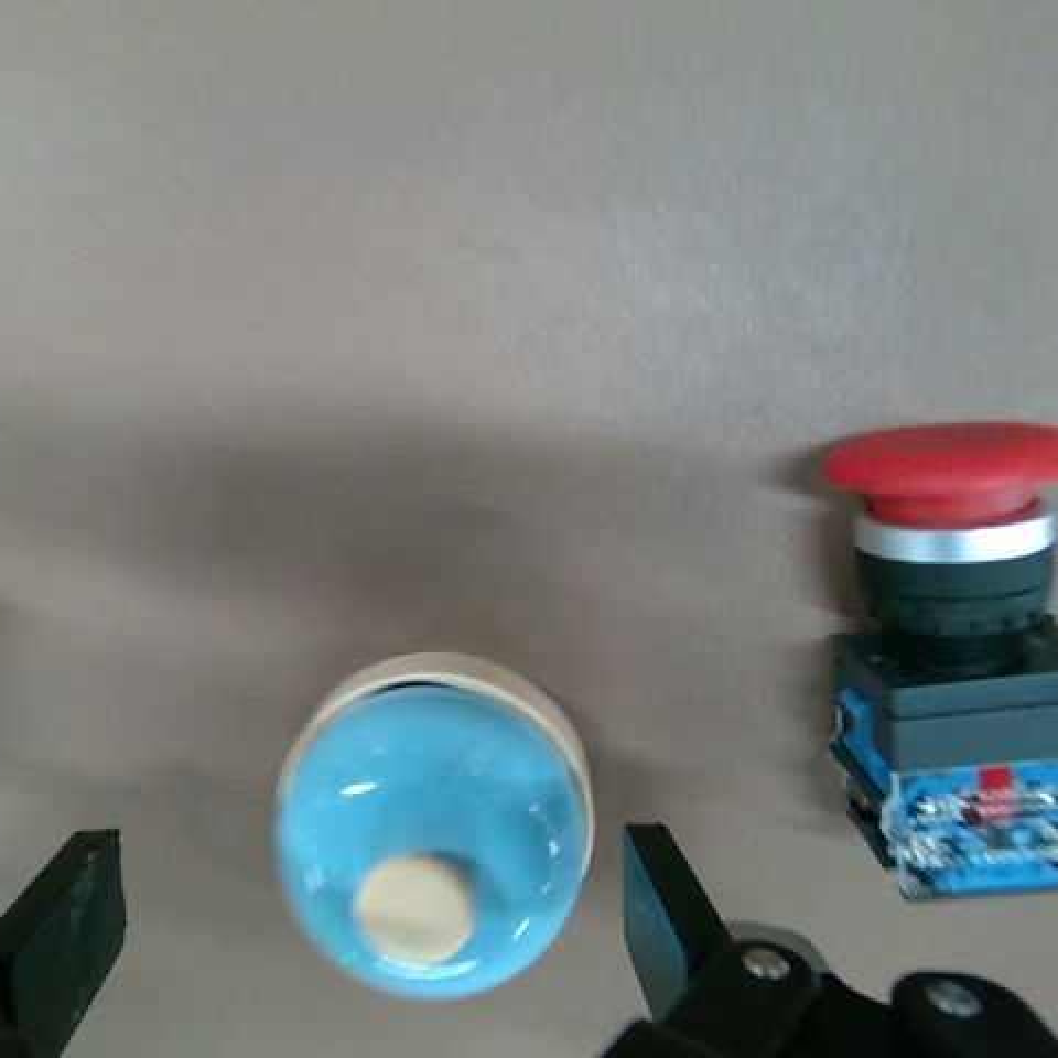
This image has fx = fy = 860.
Q1. Of the bell at pixel (437, 849) and the red push button at pixel (970, 642), how many sit further right in the photo than the red push button at pixel (970, 642): one or none?
a) one b) none
A1. b

Q2. If this image loads line by line from the top down, which of the bell at pixel (437, 849) or the red push button at pixel (970, 642) appears on screen first?
a) the red push button b) the bell
A2. a

